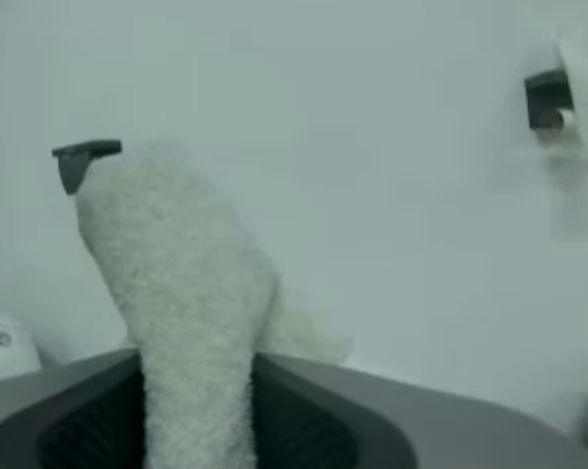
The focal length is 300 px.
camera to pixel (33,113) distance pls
73.1cm
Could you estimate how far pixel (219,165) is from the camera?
69.9cm
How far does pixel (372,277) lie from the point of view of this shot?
71.4cm
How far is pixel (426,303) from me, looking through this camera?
71.0cm
